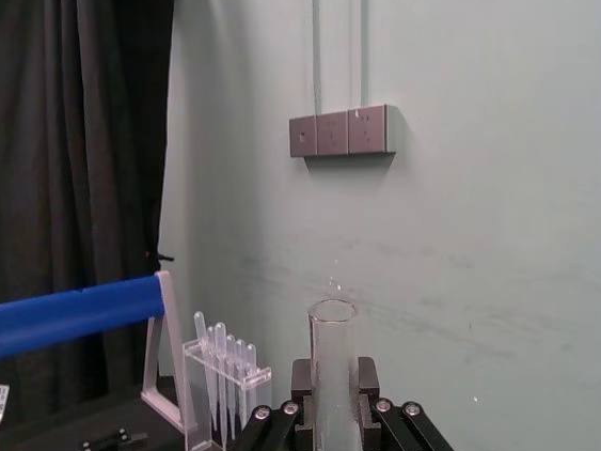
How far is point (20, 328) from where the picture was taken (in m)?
0.591

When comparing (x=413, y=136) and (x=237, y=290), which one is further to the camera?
(x=237, y=290)

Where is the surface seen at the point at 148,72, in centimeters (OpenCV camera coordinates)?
(-45.8, -46.3, 127.0)

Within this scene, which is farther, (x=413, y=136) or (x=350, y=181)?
(x=350, y=181)

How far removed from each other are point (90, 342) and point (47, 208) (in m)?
0.371

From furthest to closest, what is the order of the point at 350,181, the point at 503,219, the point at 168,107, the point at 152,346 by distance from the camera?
the point at 168,107
the point at 350,181
the point at 152,346
the point at 503,219

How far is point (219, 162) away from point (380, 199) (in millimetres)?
607

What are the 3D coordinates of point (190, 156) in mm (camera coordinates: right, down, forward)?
(-366, -230, 1405)

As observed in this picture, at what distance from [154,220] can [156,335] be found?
1.894 feet

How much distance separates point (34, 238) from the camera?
1.113 metres

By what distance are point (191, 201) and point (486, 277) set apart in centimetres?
100.6

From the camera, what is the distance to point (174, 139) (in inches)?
58.14

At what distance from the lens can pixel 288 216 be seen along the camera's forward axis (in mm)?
1065

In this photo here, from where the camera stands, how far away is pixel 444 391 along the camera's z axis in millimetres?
778

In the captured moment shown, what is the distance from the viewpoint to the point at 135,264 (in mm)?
1043

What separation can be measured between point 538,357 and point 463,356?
0.128m

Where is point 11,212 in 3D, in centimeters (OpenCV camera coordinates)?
(-76.6, -3.5, 111.7)

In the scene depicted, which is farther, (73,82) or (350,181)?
(73,82)

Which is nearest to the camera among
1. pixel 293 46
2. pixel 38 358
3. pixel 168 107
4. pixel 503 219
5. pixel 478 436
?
pixel 503 219

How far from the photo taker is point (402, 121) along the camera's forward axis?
79.7 cm

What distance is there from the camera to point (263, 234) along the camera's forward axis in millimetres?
1151

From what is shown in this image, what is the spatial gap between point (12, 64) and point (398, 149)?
40.17 inches

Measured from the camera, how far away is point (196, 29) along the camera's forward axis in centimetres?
130.5
